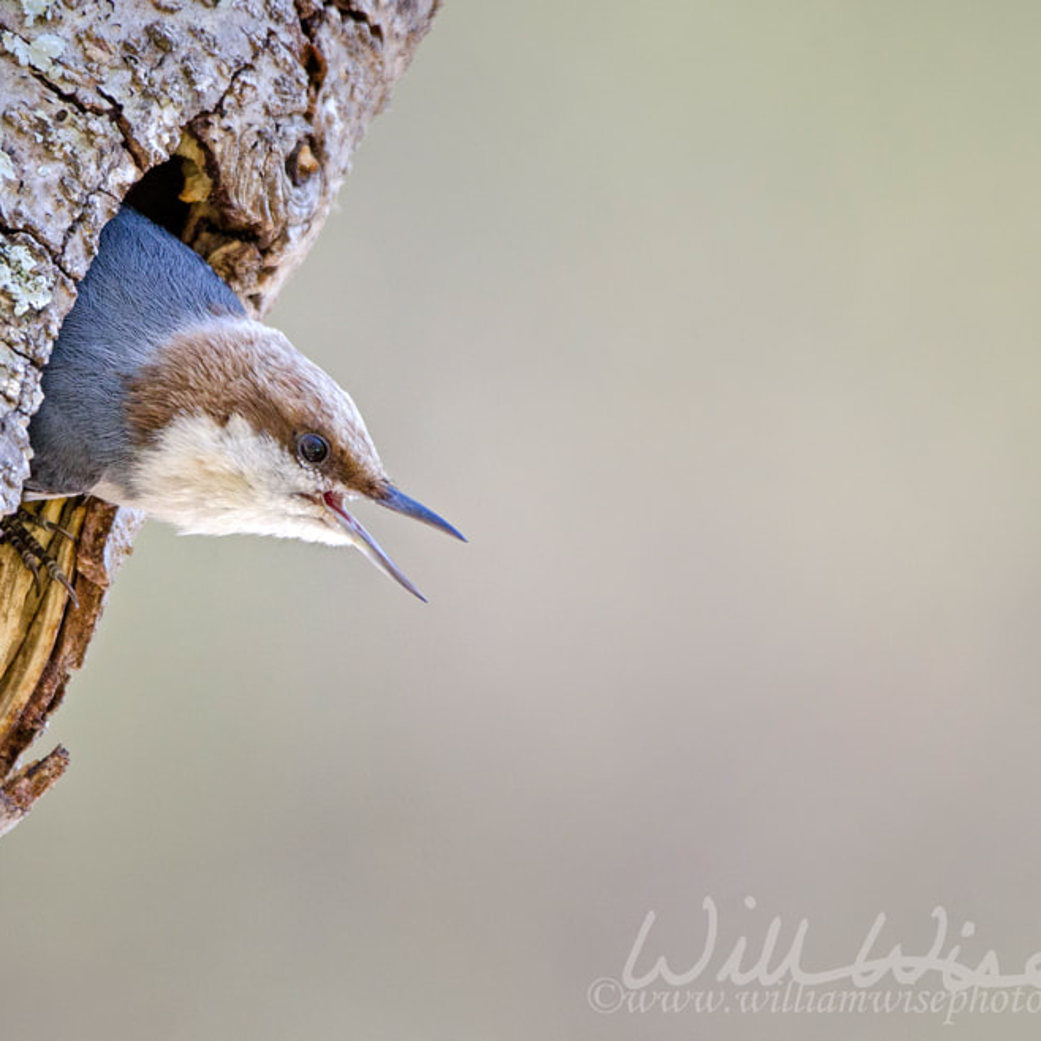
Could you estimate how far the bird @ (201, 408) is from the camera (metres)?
0.185
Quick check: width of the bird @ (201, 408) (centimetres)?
3.2
